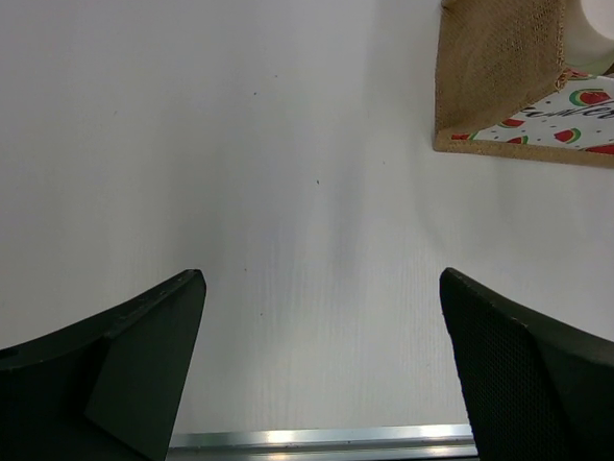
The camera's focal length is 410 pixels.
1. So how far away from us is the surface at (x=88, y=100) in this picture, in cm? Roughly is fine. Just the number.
34
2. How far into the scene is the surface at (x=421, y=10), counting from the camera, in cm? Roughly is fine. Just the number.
37
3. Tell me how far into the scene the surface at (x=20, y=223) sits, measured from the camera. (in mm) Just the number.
330
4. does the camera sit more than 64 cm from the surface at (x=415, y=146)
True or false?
false
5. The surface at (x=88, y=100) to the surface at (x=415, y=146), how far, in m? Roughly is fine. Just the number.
0.28
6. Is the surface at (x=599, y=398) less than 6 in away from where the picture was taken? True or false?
true
